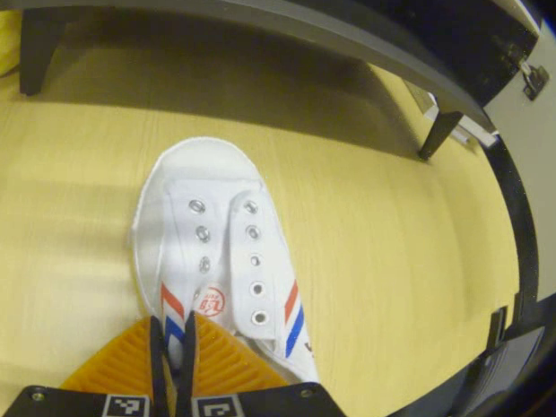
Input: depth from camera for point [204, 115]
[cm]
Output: 21.7
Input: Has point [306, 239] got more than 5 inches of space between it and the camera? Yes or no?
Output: yes
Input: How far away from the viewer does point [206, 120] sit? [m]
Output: 0.216
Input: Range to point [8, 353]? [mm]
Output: 89
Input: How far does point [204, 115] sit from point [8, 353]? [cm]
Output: 24.5
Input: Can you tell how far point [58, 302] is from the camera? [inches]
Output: 4.6
